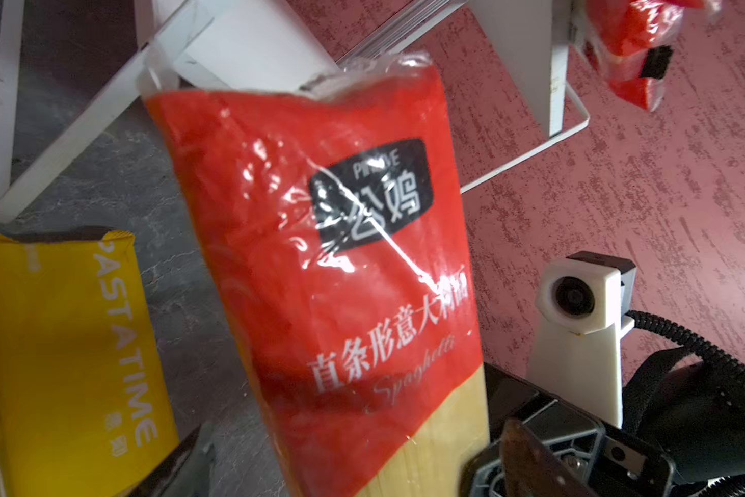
The side offset from the fingertips to the package at 322,186 works out to 0.9 cm left.
The lateral move that lines the hand up with the ribbed black hose at 703,347 is 20.8 cm right.
Aiming the end effector at the package at 322,186 requires, in the camera image, a move up.
